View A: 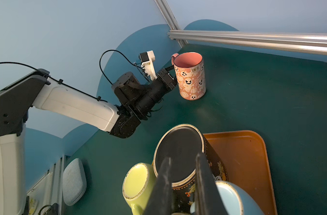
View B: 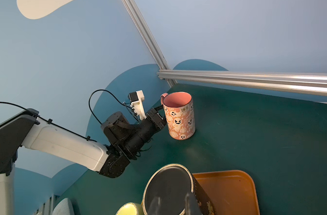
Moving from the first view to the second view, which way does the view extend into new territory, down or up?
Up.
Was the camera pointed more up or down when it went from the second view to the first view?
Down.
